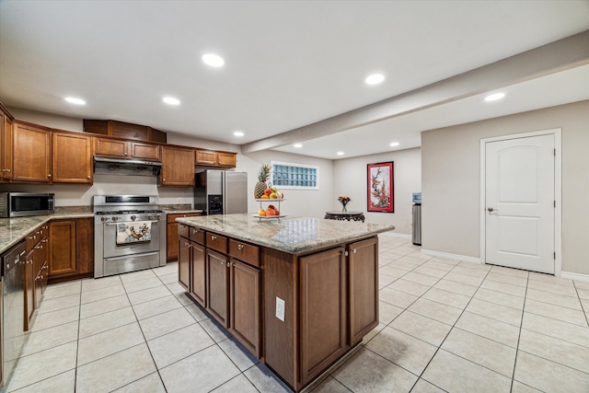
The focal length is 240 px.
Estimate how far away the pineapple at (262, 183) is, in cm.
259.6
